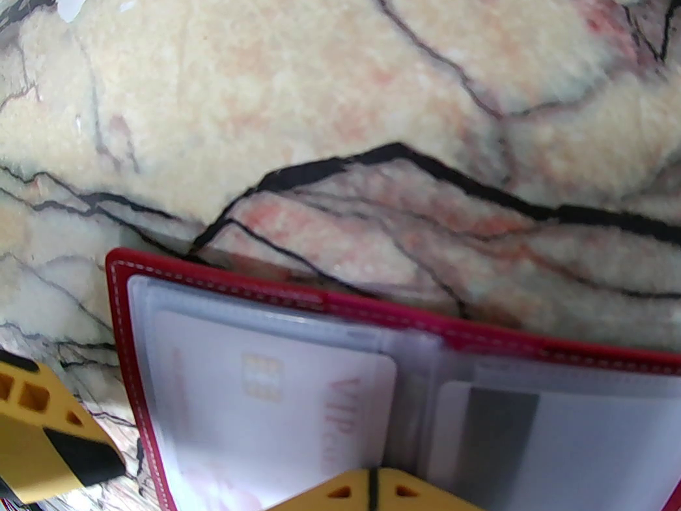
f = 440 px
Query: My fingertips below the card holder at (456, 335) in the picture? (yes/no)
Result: Yes
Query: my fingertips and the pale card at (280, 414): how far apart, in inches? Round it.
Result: 1
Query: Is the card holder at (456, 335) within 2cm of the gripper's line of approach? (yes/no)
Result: No
